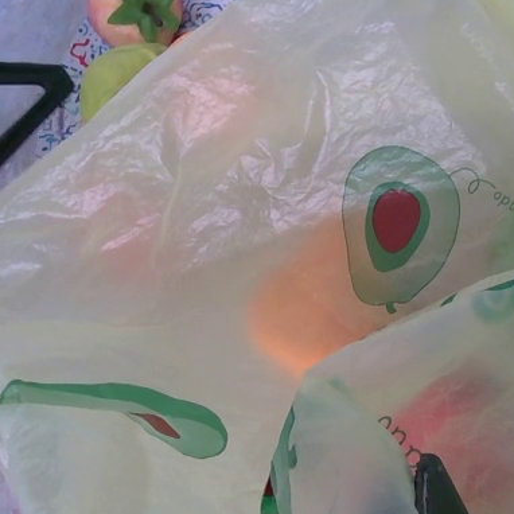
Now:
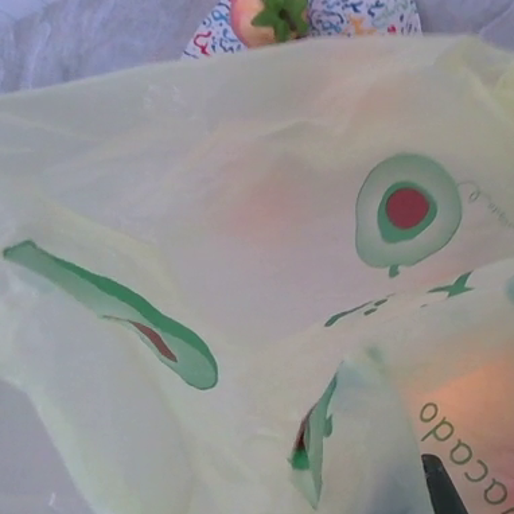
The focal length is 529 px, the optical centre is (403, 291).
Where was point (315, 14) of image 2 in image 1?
[194, 7]
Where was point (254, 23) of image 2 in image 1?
[113, 21]
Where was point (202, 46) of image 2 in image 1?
[80, 56]
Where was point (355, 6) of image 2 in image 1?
out of view
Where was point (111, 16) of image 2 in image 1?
out of view
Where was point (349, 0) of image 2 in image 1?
out of view
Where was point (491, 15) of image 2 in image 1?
out of view
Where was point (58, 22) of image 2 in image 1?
out of view
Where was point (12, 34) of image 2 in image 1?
out of view
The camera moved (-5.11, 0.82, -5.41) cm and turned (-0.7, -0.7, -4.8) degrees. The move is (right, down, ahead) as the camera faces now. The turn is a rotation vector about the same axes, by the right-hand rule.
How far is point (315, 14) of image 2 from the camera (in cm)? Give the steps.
Match in image 1: (194, 7)
Lens distortion: small
Corrected for the turn = (194, 7) rotated by (0.7, 0.7, 4.8) degrees = (225, -16)
Parallax in x = 225 - 315 = -90 px
Pixels from centre = 225 - 403 = -178 px
Depth = (focal length * move right - pixels from centre * move ahead) / parallax = (529 * (-5.11) - (-178) * (-5.41)) / (-90) = (-2703.19 - 962.98) / (-90) = -3666.17 / (-90) = 40.7 cm
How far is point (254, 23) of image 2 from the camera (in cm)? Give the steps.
Match in image 1: (113, 21)
Lens distortion: small
Corrected for the turn = (113, 21) rotated by (0.7, 0.7, 4.8) degrees = (143, -9)
Parallax in x = 143 - 254 = -111 px
Pixels from centre = 143 - 403 = -260 px
Depth = (focal length * move right - pixels from centre * move ahead) / parallax = (529 * (-5.11) - (-260) * (-5.41)) / (-111) = (-2703.19 - 1406.6) / (-111) = -4109.79 / (-111) = 37.0 cm
